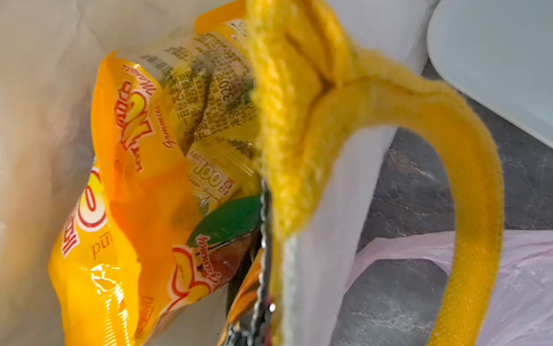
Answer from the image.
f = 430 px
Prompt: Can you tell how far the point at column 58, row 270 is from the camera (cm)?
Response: 20.2 cm

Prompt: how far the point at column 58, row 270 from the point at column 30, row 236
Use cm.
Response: 2.8 cm

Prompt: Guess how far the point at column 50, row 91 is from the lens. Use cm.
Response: 19.8 cm

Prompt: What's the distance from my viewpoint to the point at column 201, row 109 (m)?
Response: 0.196 m

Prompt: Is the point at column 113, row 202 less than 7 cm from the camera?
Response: no

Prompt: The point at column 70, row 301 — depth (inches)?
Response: 7.9 in

